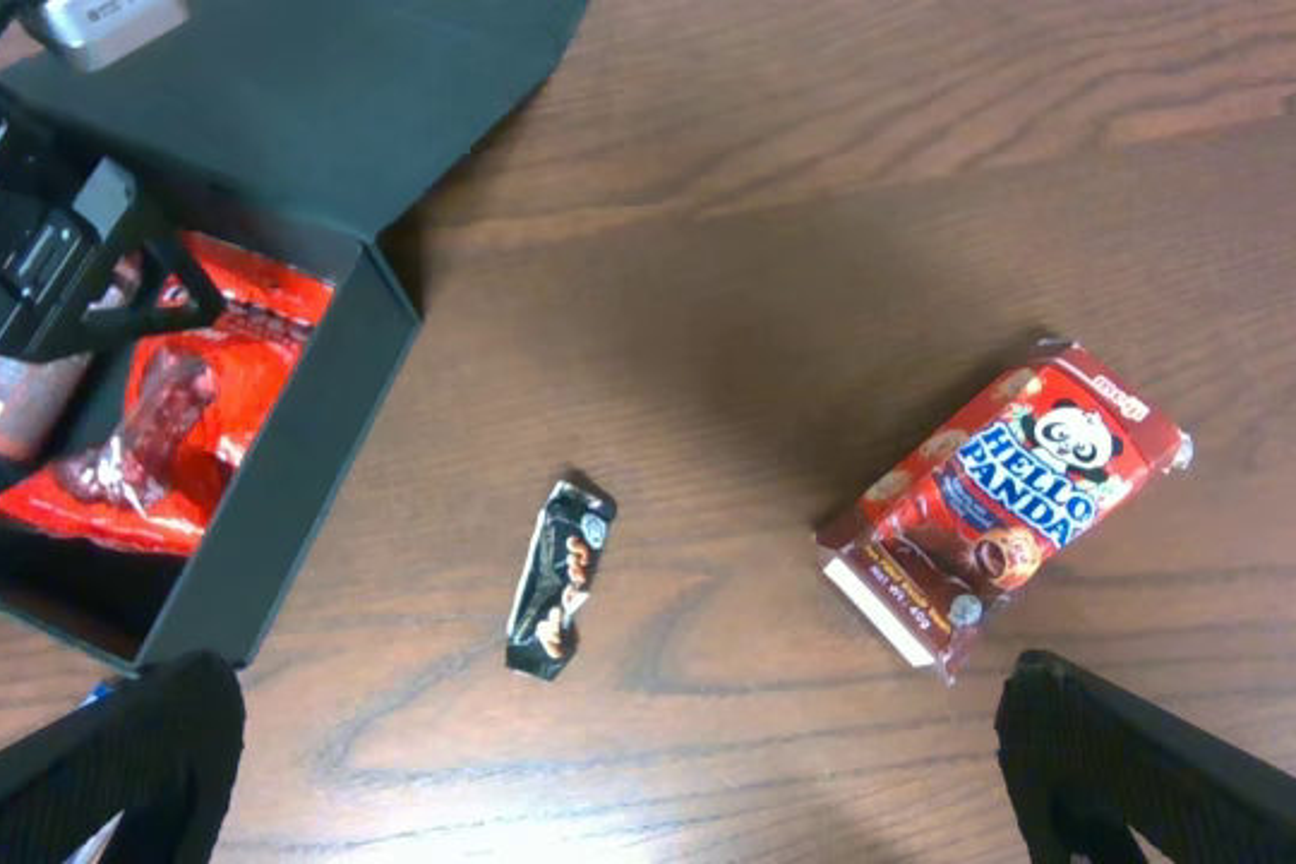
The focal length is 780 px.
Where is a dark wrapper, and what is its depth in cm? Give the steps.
Location: (579, 512)
Opposite edges: (530, 672), (585, 488)
Apparent span = √((585 − 530)² + (672 − 488)²) = 192 px
Actual span ≈ 8.2 cm
Distance = focal length × actual span / apparent span = 780 × 8.2 / 192 = 33.3 cm
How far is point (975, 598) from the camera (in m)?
0.299
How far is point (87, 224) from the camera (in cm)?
23.3
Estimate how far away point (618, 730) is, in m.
0.333
